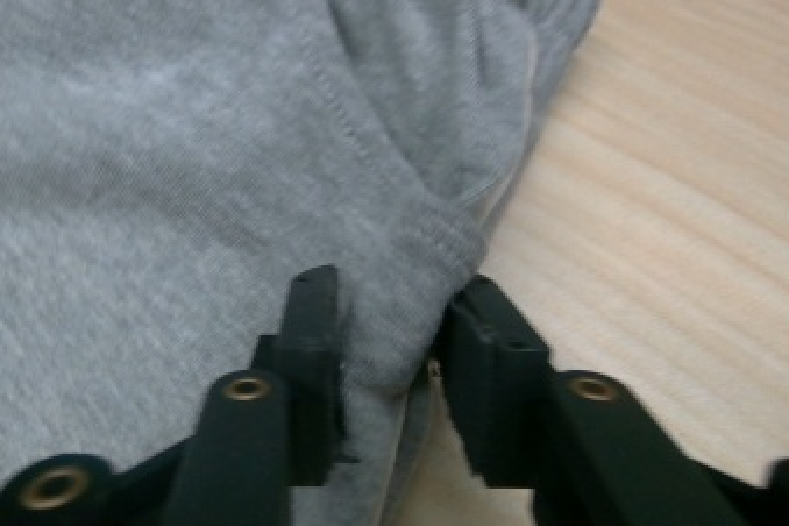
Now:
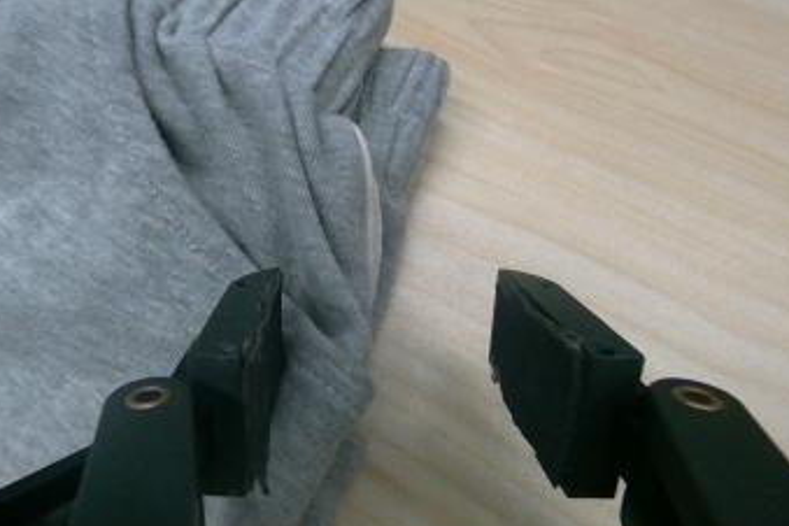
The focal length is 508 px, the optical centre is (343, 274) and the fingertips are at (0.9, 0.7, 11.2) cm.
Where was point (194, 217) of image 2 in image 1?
[352, 100]
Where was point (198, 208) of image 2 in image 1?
[358, 91]
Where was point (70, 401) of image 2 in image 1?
[212, 265]
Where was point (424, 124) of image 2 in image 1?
[571, 46]
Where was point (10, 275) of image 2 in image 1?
[173, 132]
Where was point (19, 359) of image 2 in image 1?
[167, 218]
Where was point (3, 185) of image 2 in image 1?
[162, 49]
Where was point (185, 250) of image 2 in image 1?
[340, 131]
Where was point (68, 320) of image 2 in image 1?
[224, 182]
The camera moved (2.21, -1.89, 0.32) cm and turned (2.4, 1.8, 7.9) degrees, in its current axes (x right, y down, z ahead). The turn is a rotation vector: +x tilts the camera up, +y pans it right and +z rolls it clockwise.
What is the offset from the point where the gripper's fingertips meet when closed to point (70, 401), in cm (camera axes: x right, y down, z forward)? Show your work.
Same point in image 1: (212, 265)
Lens distortion: small
Without the rotation = (212, 265) rotated by (-2.4, -1.8, -7.9) degrees = (196, 306)
Parallax in x = 196 - 70 = 126 px
Pixels from centre = 196 - 343 = -147 px
Depth = (focal length * move right - pixels from centre * move ahead) / parallax = (508 * 2.21 - (-147) * 0.32) / 126 = (1122.68 - (-47.04)) / 126 = 1169.72 / 126 = 9.3 cm
Right of the camera = (x - centre x) * depth / focal length = (70 - 343) * 9.3 / 508 = -5.0 cm
Down from the camera = (y - centre y) * depth / focal length = (401 - 274) * 9.3 / 508 = 2.3 cm
From the fingertips = (right, down, depth) - fingertips = (-5.0, 2.3, 9.3) - (0.9, 0.7, 11.2) = (-5.9, 1.6, -1.9) cm
Between the fingers? no
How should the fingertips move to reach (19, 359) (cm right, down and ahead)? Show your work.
Same point in image 1: (167, 218)
Lens distortion: small
Without the rotation = (167, 218) rotated by (-2.4, -1.8, -7.9) degrees = (145, 265)
Parallax in x = 145 - 19 = 126 px
Pixels from centre = 145 - 343 = -198 px
Depth = (focal length * move right - pixels from centre * move ahead) / parallax = (508 * 2.21 - (-198) * 0.32) / 126 = (1122.68 - (-63.36)) / 126 = 1186.04 / 126 = 9.4 cm
Right of the camera = (x - centre x) * depth / focal length = (19 - 343) * 9.4 / 508 = -6.0 cm
Down from the camera = (y - centre y) * depth / focal length = (359 - 274) * 9.4 / 508 = 1.6 cm
From the fingertips = (right, down, depth) - fingertips = (-6.0, 1.6, 9.4) - (0.9, 0.7, 11.2) = (-6.9, 0.9, -1.8) cm
Between the fingers? no
